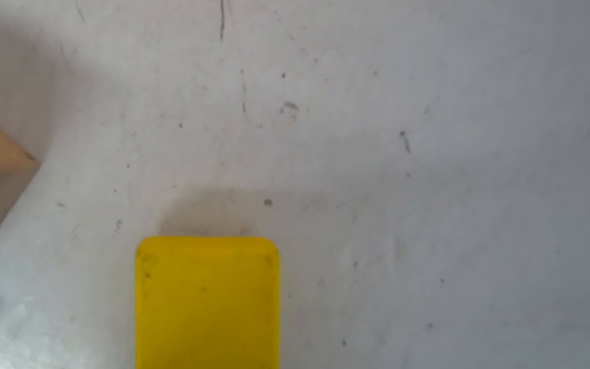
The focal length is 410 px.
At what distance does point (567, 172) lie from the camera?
117mm

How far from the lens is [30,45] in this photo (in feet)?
0.278

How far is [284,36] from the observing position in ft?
0.323

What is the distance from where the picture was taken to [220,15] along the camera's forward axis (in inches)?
3.73

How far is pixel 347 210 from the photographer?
106mm

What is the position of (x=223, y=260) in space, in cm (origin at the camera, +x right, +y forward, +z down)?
(-1.5, 8.3, 1.4)

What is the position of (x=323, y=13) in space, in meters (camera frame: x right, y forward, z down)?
(0.006, 0.100, -0.038)

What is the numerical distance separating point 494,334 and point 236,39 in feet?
0.307

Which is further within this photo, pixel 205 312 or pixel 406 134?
pixel 406 134

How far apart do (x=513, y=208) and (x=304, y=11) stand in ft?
0.223

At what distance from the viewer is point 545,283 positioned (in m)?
0.119

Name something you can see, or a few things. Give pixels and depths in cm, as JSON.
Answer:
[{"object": "yellow bar block", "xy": [206, 308], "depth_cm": 8.3}]

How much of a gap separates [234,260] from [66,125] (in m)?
0.050

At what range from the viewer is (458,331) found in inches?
4.53

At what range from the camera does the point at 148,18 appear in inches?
3.57

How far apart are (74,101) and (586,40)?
12.3 centimetres

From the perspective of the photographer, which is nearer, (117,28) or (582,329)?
(117,28)
